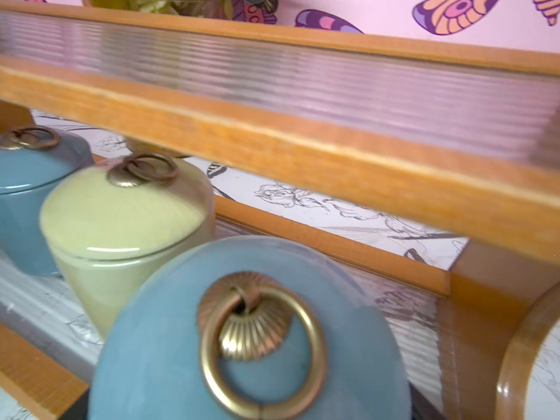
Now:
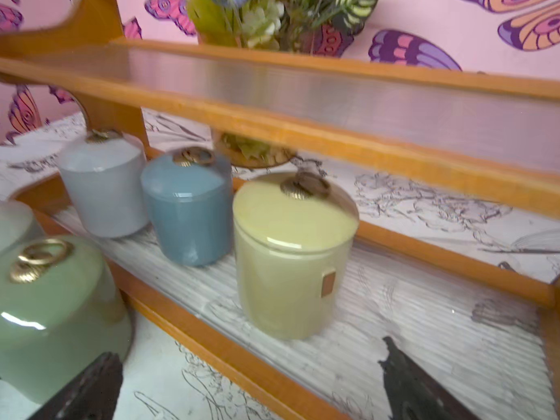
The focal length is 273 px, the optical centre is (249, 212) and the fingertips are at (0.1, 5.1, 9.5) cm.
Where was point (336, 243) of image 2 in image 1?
[161, 244]
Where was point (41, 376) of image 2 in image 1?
out of view
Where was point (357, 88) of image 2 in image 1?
[224, 50]
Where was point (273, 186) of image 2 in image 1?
[100, 172]
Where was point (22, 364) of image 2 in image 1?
out of view
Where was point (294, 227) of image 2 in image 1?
[110, 225]
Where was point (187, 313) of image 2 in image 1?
[23, 341]
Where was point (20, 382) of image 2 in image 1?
out of view
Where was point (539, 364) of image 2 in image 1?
[432, 362]
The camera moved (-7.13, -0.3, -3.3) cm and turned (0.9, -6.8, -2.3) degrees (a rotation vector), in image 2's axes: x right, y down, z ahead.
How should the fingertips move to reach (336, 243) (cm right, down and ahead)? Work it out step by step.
Match in image 1: (161, 244)
Lens distortion: small
Corrected for the turn = (161, 244) rotated by (-0.9, 6.8, 2.3) degrees = (194, 244)
Disparity in x = 194 - 336 = -142 px
Pixels from centre = 194 - 249 = -55 px
Depth = (focal length * move right - pixels from centre * move ahead) / disparity = (273 * (-7.13) - (-55) * (-3.3)) / (-142) = (-1946.49 - 181.5) / (-142) = -2127.99 / (-142) = 15.0 cm
Right of the camera = (x - centre x) * depth / focal length = (336 - 249) * 15.0 / 273 = 4.8 cm
Down from the camera = (y - centre y) * depth / focal length = (243 - 212) * 15.0 / 273 = 1.7 cm
Offset = (right, down, depth) - fingertips = (4.8, 1.7, 15.0) - (0.1, 5.1, 9.5) = (4.7, -3.4, 5.5) cm
Between the fingers? no
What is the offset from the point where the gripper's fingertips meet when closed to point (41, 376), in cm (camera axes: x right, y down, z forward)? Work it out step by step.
Match in image 1: out of view, so can't triangulate
Estimated depth ~ 15.5 cm
Right of the camera ~ -11.8 cm
Down from the camera ~ 8.7 cm
Offset = (right, down, depth) - fingertips = (-11.8, 8.7, 15.5) - (0.1, 5.1, 9.5) = (-11.9, 3.6, 6.0) cm
Between the fingers? no
